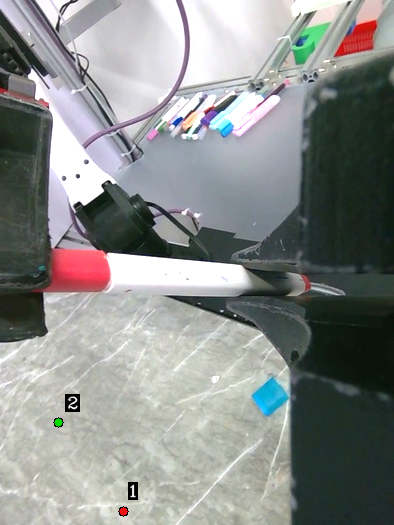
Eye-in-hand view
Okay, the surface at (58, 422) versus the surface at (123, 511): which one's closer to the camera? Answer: surface at (123, 511)
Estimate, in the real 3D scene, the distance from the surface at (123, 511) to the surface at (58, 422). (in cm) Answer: 15.7
